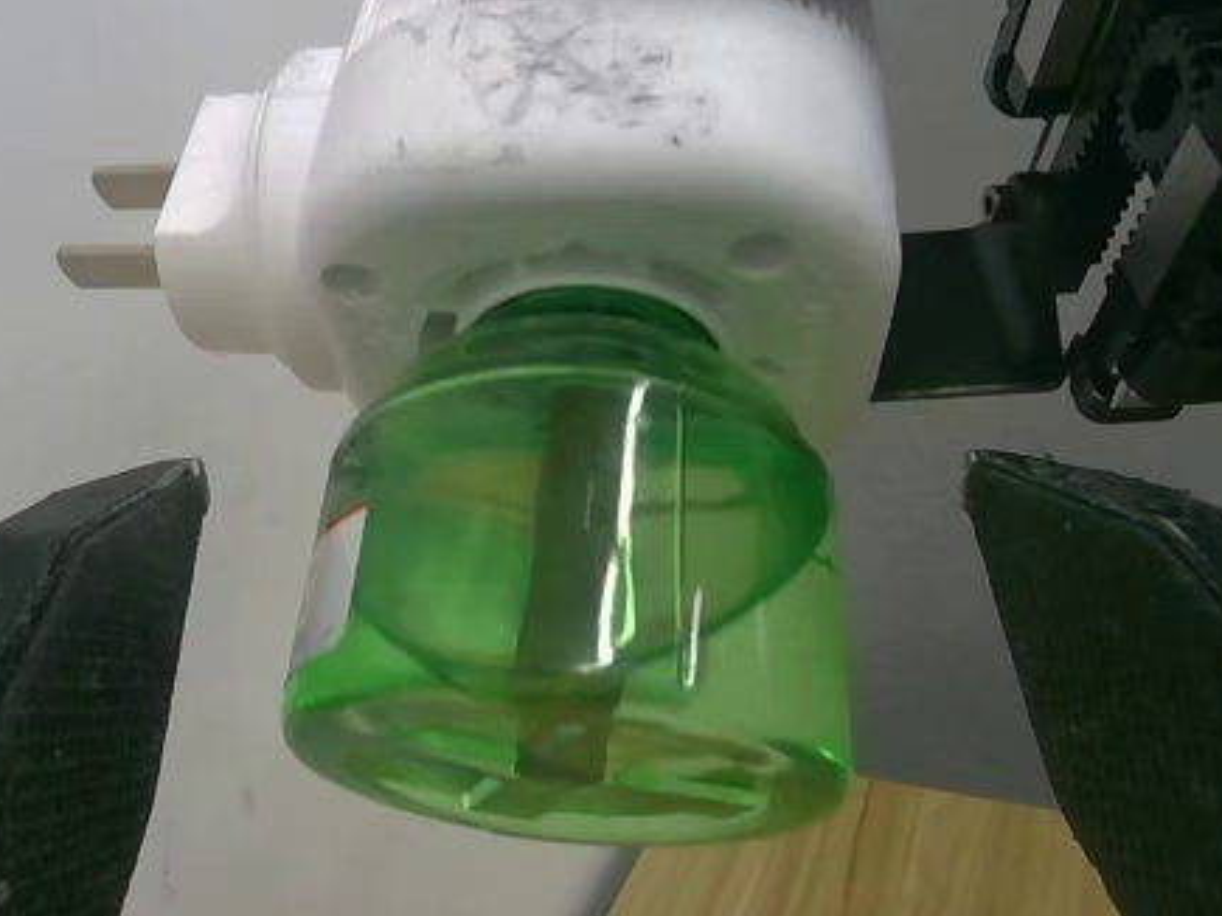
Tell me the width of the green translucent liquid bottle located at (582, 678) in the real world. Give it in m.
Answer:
~0.042 m
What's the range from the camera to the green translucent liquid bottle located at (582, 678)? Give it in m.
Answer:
~0.076 m
